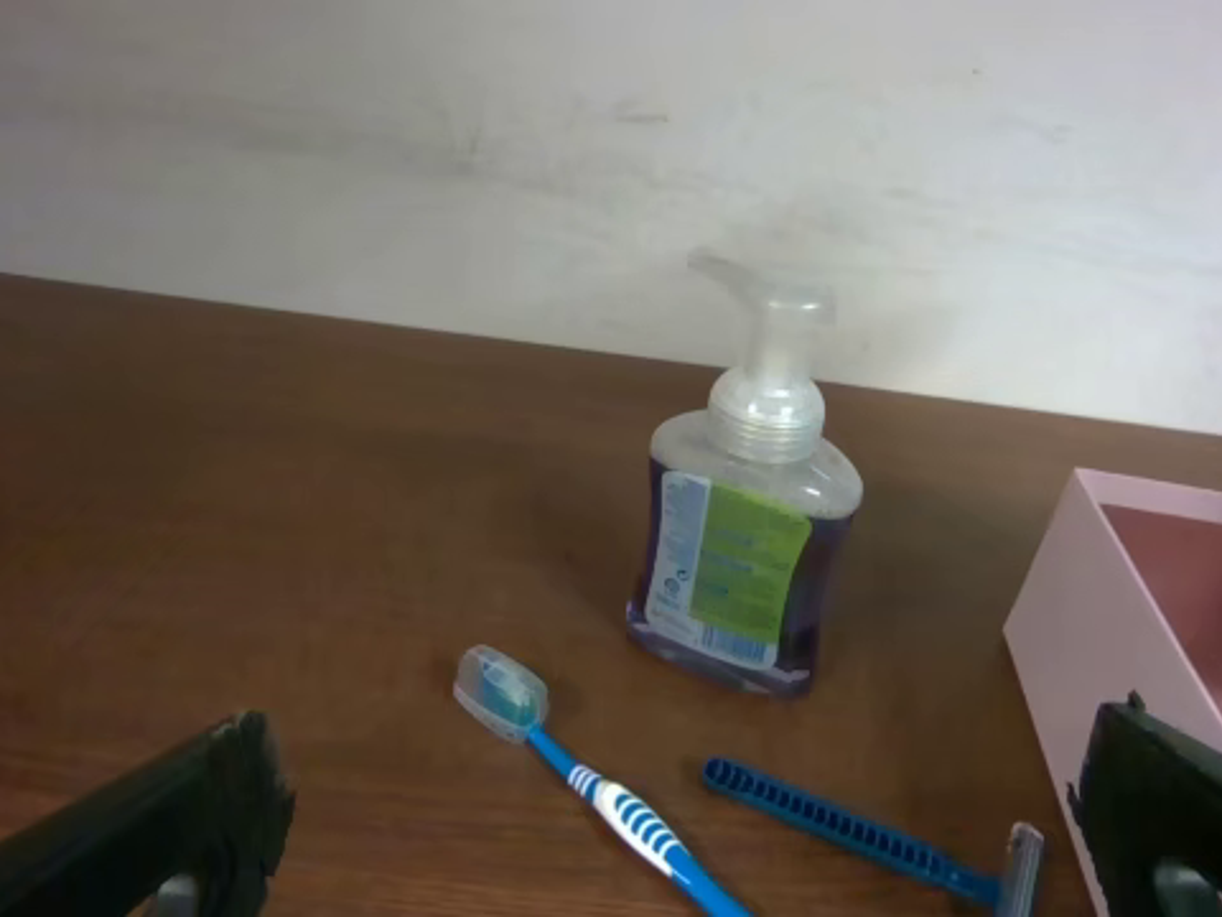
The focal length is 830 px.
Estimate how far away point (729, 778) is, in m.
0.294
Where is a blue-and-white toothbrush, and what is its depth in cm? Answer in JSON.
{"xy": [502, 696], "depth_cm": 29.9}
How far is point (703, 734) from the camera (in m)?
0.319
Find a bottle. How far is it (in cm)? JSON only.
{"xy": [757, 487], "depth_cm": 29.1}
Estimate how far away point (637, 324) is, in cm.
61.9
